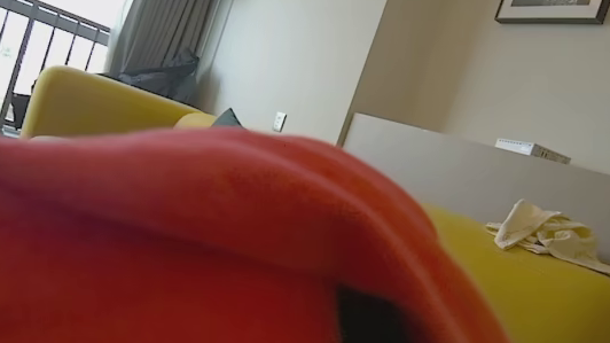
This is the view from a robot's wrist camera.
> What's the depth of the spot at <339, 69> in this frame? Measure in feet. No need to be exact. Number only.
7
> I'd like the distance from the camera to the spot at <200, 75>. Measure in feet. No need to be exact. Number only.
11
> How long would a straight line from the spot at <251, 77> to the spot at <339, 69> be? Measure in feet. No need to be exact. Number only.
2
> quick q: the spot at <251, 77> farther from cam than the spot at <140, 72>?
No.
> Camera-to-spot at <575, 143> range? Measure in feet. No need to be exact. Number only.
5
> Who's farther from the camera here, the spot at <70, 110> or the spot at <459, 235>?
spot at <70, 110>
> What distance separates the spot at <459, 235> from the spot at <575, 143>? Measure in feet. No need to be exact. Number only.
2
